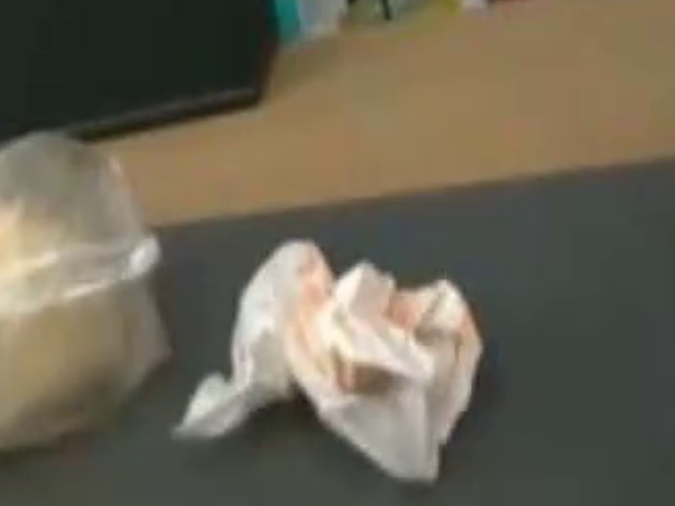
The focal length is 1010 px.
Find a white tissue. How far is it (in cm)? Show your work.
Location: (383, 360)
Opposite edges: (232, 336), (468, 402)
Size in the image = √((468 − 232)² + (402 − 336)²) = 245 px
Real size ≈ 7.5 cm
Depth = focal length × real size / size in the image = 1010 × 7.5 / 245 = 30.9 cm
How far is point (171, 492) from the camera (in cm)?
29.6
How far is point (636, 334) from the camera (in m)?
0.315
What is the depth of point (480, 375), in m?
0.314
